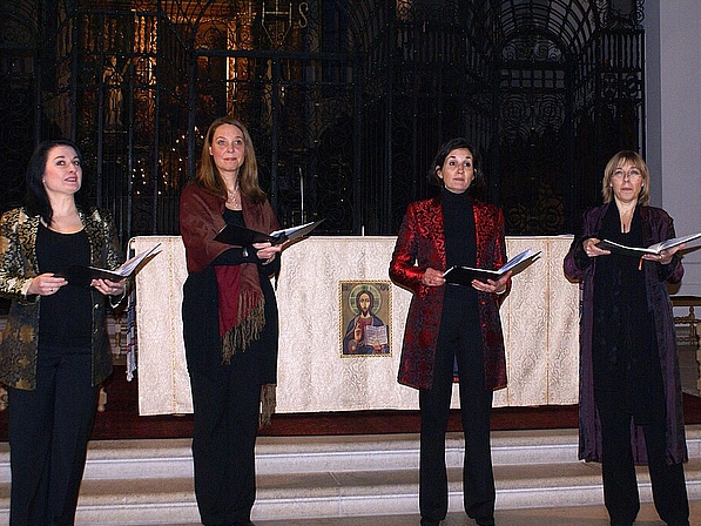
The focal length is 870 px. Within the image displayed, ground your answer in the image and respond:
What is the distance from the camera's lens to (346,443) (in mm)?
5020

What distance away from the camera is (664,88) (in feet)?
34.3

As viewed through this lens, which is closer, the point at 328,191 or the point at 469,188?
the point at 469,188

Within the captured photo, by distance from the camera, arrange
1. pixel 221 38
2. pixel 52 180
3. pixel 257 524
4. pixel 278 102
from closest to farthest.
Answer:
pixel 52 180 < pixel 257 524 < pixel 278 102 < pixel 221 38

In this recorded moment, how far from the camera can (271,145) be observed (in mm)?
9447

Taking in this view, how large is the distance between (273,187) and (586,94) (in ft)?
13.1

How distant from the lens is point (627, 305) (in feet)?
13.1

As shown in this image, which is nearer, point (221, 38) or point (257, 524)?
point (257, 524)

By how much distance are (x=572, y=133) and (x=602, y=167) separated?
2.27 feet

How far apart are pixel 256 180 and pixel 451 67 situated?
18.5 feet

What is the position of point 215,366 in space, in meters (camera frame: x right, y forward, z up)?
(-0.61, 3.92, -0.47)

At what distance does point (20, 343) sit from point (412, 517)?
2172 millimetres

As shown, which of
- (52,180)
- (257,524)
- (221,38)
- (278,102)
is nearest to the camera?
(52,180)

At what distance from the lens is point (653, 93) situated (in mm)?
10574

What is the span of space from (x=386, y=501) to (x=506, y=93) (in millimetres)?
6200

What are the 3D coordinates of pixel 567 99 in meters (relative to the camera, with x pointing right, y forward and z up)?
(2.41, 9.71, 1.82)

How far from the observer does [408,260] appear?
419 cm

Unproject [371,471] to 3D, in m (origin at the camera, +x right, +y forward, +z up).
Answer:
(0.12, 4.96, -1.18)

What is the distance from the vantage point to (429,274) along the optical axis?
397 cm

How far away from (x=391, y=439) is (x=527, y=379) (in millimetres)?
1240

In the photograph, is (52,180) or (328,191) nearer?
(52,180)

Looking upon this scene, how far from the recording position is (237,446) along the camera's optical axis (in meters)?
3.93

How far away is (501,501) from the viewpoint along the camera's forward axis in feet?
15.4
